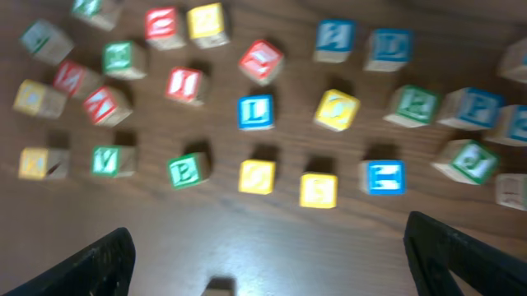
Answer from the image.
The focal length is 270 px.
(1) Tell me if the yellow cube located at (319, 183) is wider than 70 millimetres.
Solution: no
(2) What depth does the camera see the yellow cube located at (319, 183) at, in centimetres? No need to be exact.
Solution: The depth is 25 centimetres.
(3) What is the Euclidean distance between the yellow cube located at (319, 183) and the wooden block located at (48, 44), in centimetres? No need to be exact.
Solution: They're about 33 centimetres apart.
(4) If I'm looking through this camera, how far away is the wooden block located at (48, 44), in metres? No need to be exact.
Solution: That's 0.29 metres.
